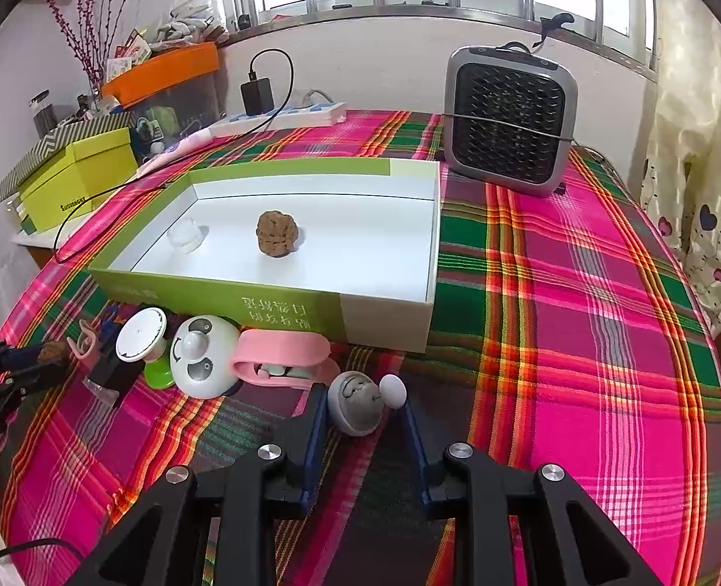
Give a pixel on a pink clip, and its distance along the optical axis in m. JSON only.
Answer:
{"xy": [282, 358], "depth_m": 0.123}

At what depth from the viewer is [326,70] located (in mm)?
512

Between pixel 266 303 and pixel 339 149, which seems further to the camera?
pixel 339 149

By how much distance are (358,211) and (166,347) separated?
164 millimetres

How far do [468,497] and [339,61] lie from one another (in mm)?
677

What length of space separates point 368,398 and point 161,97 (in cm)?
68.2

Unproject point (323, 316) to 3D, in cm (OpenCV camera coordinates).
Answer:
(-1.7, 1.0, 13.7)

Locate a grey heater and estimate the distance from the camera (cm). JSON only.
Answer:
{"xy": [511, 122], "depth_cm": 20.7}

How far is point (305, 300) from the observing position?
0.13 m

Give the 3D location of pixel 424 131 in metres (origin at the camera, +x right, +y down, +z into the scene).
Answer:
(0.089, -0.228, 0.387)

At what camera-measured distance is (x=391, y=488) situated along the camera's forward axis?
0.335 feet

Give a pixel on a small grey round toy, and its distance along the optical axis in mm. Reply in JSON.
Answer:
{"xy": [355, 403], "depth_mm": 107}

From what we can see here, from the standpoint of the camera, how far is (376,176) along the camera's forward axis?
23.3 cm

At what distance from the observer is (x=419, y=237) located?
0.671 feet

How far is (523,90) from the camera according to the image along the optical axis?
0.18 m

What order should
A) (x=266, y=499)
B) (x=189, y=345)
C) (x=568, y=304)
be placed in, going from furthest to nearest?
(x=568, y=304) > (x=189, y=345) > (x=266, y=499)

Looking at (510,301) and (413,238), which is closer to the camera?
(510,301)

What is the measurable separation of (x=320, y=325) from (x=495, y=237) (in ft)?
0.47

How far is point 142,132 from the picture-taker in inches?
19.70

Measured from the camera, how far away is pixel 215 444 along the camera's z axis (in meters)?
0.12
